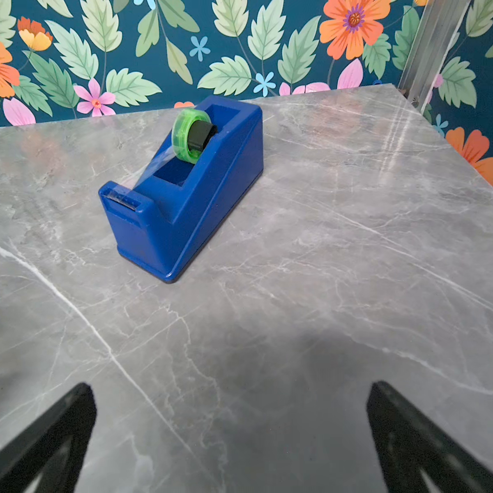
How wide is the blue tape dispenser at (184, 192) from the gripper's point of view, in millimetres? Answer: 77 mm.
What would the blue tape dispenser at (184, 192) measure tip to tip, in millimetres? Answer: 158 mm.
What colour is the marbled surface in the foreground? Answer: Grey with white veins
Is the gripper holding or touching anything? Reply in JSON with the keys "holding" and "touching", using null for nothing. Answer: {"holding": null, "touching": null}
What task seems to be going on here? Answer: The gripper is open over the tabletop, perhaps about to reach for the tape dispenser.
